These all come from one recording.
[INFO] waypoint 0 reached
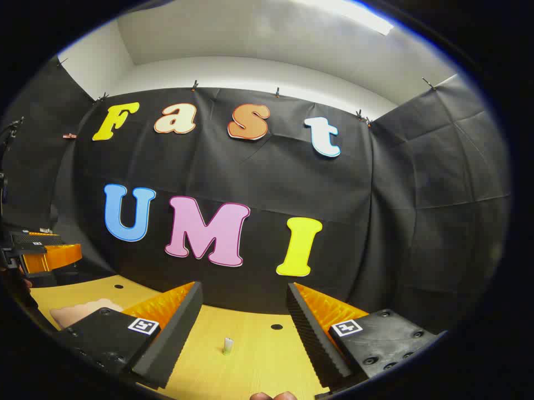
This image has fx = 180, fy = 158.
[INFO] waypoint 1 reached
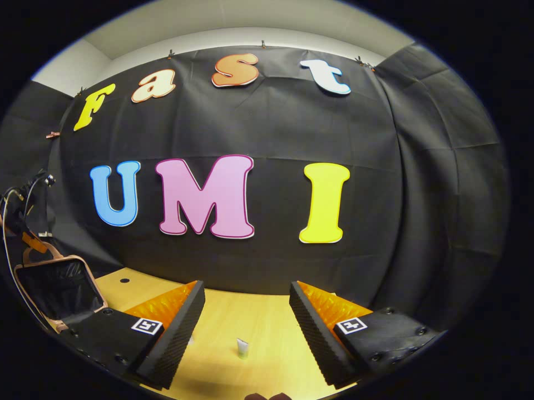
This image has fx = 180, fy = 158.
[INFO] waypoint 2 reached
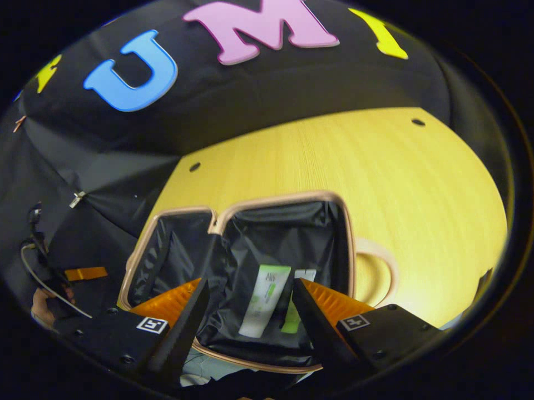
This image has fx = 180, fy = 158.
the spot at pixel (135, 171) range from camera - 0.625 meters
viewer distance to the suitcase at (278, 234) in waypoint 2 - 0.328 meters
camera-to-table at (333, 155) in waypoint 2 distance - 0.427 meters
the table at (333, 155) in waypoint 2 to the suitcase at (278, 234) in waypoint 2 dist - 0.272 meters
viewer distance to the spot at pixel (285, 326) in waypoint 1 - 0.426 meters
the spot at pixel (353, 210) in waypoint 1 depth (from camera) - 0.562 meters
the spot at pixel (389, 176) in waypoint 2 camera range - 0.323 meters
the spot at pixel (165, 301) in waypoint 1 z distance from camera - 0.087 meters
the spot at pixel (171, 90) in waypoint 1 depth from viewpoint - 0.519 meters
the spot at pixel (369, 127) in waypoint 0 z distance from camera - 0.872 meters
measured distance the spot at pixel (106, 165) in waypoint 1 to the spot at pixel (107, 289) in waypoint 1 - 0.669 meters
